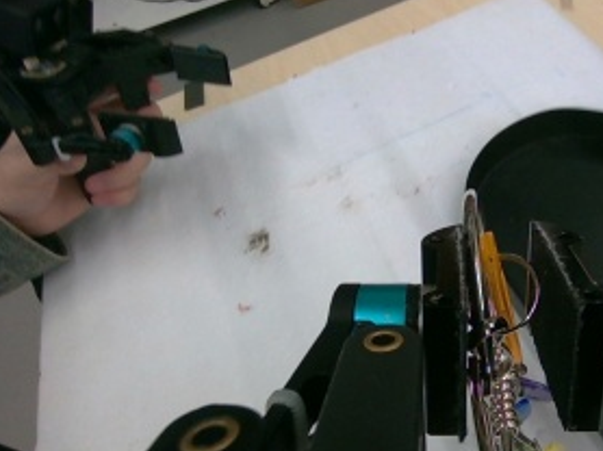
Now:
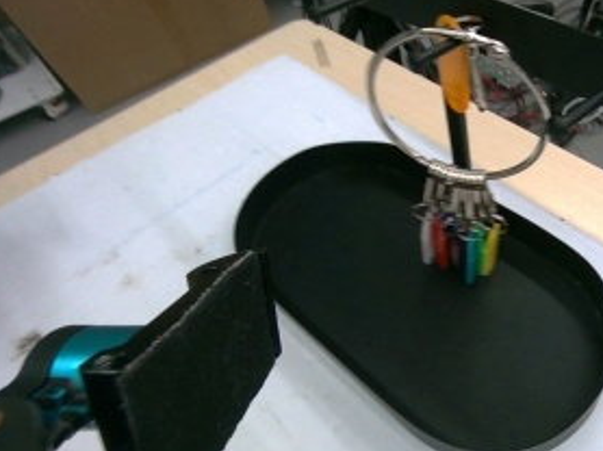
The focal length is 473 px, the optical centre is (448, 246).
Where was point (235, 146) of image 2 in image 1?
[465, 84]
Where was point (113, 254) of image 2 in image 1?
[336, 172]
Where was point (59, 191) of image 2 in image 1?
[294, 94]
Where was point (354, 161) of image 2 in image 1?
[600, 133]
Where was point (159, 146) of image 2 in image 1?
[389, 67]
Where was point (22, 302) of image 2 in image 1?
[255, 198]
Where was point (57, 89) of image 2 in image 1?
out of view
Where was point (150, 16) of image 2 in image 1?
out of view
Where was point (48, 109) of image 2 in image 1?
out of view
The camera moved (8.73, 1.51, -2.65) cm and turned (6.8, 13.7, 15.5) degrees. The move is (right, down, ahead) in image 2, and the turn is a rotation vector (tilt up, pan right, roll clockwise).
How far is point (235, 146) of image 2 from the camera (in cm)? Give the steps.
Match in image 1: (465, 84)
Lens distortion: small
Corrected for the turn = (465, 84) rotated by (-6.8, -13.7, -15.5) degrees = (316, 157)
Parallax in x = 316 - 235 = 81 px
Pixels from centre = 316 - 448 = -132 px
Depth = (focal length · move right - pixels from centre · move ahead) / parallax = (473 · 8.73 - (-132) · (-2.65)) / 81 = (4129.29 - 349.8) / 81 = 3779.49 / 81 = 46.7 cm
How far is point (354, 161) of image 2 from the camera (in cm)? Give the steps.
Match in image 1: (600, 133)
Lens distortion: small
Corrected for the turn = (600, 133) rotated by (-6.8, -13.7, -15.5) degrees = (455, 174)
Parallax in x = 455 - 354 = 101 px
Pixels from centre = 455 - 448 = 7 px
Depth = (focal length · move right - pixels from centre · move ahead) / parallax = (473 · 8.73 - 7 · (-2.65)) / 101 = (4129.29 - (-18.55)) / 101 = 4147.84 / 101 = 41.1 cm
